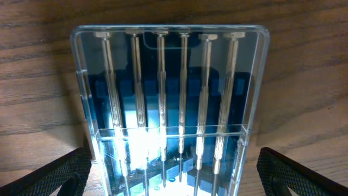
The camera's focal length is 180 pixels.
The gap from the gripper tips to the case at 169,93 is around 1.5 in.
